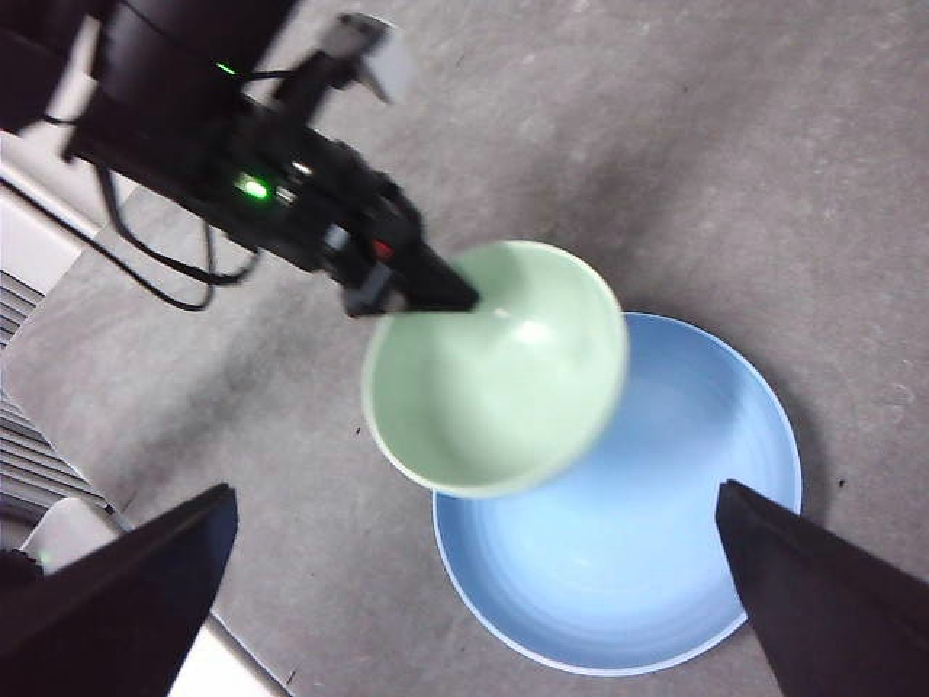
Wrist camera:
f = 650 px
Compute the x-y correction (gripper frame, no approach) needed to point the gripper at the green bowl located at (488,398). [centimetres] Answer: right 0.7 and down 9.2
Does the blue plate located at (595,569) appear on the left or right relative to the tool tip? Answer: right
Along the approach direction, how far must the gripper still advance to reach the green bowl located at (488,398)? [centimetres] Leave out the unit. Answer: 23.6
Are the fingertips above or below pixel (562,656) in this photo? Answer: above
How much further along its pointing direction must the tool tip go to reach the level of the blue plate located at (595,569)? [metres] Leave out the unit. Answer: 0.181
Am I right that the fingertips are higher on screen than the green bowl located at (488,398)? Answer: no
